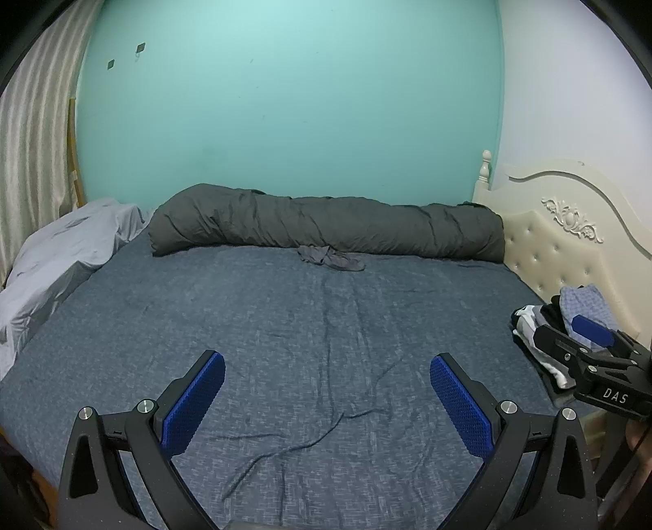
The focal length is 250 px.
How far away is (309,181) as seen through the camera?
1.272 metres

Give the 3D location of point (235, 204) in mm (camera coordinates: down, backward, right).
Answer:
(-329, -1034, -408)

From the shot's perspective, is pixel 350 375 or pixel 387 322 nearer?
pixel 350 375

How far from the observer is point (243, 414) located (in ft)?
1.455

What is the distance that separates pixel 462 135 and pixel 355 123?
25.11 inches

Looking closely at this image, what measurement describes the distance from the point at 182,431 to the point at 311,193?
1.340 meters

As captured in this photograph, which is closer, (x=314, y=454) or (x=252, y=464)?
(x=252, y=464)

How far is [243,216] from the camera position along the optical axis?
1.016 meters

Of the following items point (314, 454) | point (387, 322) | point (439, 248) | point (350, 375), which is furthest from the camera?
point (439, 248)

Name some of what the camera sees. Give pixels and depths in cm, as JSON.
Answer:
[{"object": "blue bed sheet", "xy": [326, 347], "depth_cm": 63.1}]

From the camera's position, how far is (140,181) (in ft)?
3.801

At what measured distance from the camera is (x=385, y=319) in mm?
748

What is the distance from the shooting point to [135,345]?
20.28 inches

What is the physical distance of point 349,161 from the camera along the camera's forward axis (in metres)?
1.228

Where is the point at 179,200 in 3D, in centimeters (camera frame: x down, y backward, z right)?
(-34.5, -94.5, -65.9)

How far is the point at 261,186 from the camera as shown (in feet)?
4.151

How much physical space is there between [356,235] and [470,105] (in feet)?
3.531

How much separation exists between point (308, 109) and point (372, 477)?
142.9cm
